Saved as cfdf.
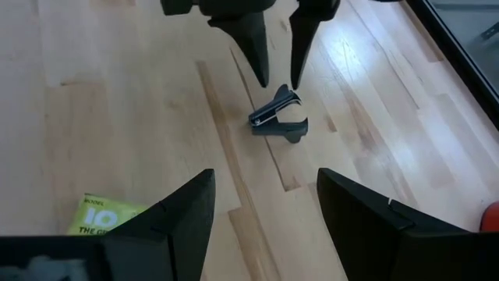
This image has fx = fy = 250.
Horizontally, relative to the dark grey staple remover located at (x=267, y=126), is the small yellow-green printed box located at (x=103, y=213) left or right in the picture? left
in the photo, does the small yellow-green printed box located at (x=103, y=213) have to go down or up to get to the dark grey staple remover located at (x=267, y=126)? up
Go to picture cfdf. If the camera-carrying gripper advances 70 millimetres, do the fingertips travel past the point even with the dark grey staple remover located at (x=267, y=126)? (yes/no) no
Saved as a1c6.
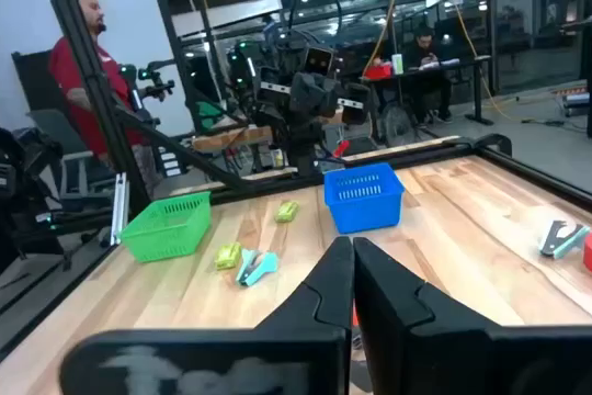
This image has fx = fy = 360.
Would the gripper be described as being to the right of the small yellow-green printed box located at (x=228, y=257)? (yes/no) yes
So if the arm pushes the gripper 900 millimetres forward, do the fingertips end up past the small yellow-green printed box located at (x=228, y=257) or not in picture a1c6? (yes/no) yes
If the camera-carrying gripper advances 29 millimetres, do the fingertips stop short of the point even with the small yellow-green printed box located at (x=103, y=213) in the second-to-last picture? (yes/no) yes
